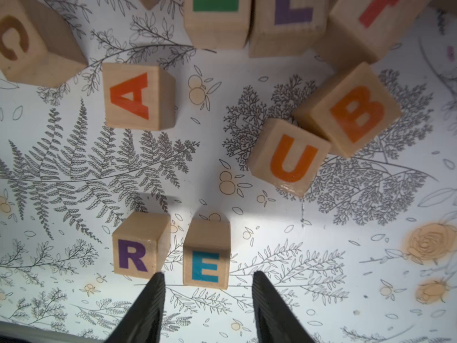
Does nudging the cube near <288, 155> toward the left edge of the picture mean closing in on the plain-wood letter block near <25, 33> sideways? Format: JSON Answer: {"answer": "yes"}
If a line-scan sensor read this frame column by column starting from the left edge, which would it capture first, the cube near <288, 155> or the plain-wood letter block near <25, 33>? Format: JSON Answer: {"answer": "the plain-wood letter block"}
